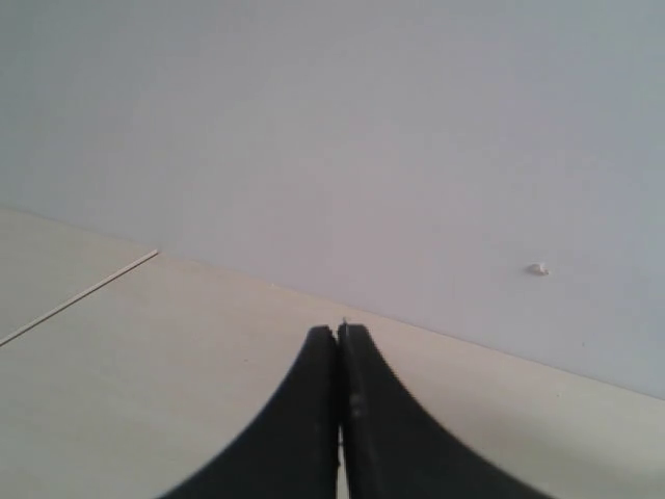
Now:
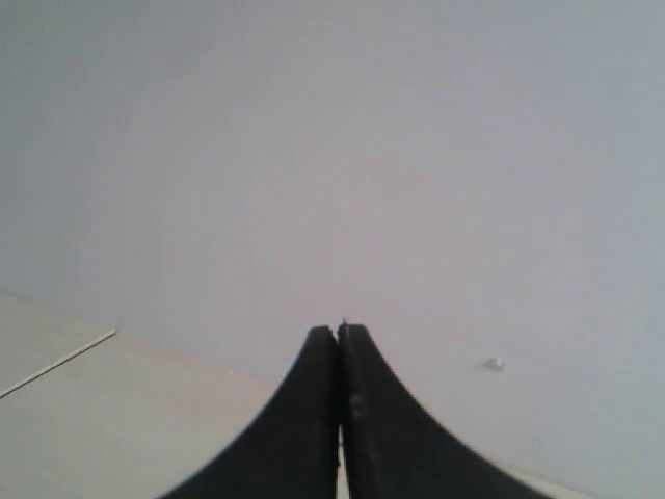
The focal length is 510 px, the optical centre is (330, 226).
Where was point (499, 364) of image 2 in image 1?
[542, 269]
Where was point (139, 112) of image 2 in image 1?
[153, 23]
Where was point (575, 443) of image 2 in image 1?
[621, 346]
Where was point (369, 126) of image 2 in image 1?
[400, 20]
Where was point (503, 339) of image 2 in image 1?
[547, 245]
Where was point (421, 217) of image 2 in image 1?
[459, 120]
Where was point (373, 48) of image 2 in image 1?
out of view
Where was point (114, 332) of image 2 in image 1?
[153, 253]
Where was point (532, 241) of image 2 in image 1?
[582, 139]
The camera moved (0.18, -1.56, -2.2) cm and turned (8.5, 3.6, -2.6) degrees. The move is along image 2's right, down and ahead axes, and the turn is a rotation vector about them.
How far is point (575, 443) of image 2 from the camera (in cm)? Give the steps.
In image 1: (621, 346)
Lens distortion: small
With the camera's turn undone = (621, 346) rotated by (-8.5, -3.6, 2.6) degrees = (585, 437)
Disparity in x = 585 − 575 = 10 px
Pixels from centre = 585 − 330 = 255 px
Depth = (focal length × move right − pixels from centre × move ahead) / disparity = (510 × 0.18 − 255 × (-2.2)) / 10 = (91.8 − (-561)) / 10 = 652.8 / 10 = 65.3 cm
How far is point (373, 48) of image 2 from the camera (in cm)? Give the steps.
In image 1: out of view, so can't triangulate
Depth by eye ≈ 58.4 cm
